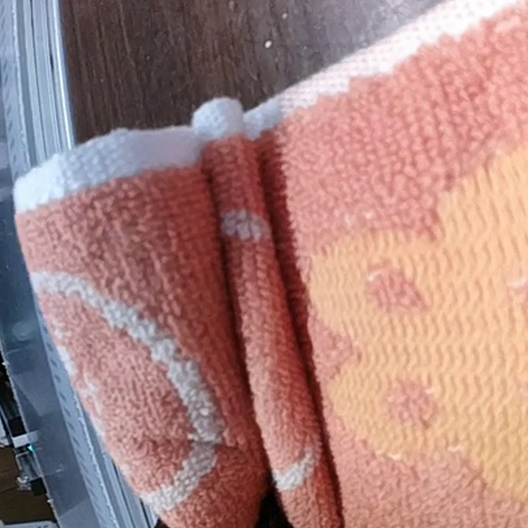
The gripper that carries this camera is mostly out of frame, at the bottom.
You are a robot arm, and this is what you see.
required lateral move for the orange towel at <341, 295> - right
